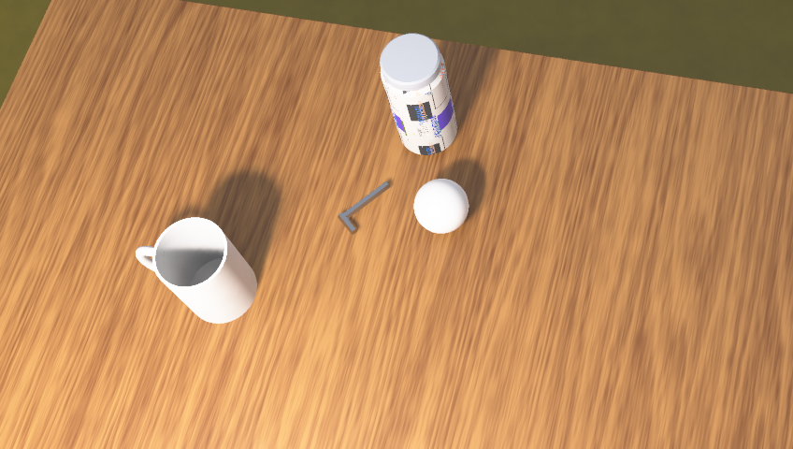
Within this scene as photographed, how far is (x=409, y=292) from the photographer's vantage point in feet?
3.48

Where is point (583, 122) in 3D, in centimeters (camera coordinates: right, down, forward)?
(20.2, -11.0, 110.6)

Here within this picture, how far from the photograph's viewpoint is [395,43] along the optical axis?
1.00 meters

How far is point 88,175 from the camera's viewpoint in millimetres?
1176

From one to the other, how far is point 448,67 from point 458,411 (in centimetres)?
39.2

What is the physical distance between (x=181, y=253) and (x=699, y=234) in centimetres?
52.8

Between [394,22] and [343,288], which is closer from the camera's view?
[343,288]

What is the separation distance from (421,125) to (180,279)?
0.972 feet

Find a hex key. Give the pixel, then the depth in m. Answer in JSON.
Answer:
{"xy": [359, 206], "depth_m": 1.099}

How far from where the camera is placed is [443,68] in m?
1.01

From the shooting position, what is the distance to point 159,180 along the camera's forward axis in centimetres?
115.9

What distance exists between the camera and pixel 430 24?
2.07 m

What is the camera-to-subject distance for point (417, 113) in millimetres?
1030

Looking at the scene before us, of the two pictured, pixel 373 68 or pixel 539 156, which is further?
pixel 373 68

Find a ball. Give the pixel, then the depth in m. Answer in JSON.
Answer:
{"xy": [440, 206], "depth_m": 1.033}

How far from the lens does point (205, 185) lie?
114.7 centimetres

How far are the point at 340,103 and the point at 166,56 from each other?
229 millimetres

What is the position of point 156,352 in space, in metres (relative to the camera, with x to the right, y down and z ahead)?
(-0.251, 0.134, 1.076)

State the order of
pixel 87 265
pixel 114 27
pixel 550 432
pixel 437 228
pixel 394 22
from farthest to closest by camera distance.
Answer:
1. pixel 394 22
2. pixel 114 27
3. pixel 87 265
4. pixel 437 228
5. pixel 550 432
